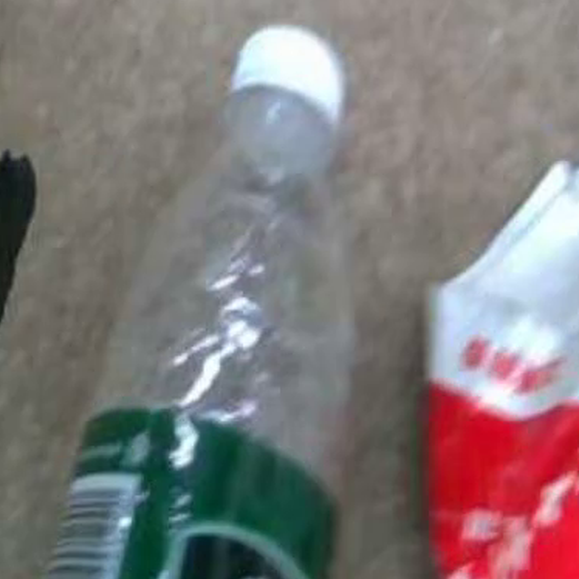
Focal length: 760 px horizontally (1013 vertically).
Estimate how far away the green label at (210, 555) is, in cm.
15.2
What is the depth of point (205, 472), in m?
0.15
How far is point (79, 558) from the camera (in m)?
0.14
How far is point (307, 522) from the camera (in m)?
0.16
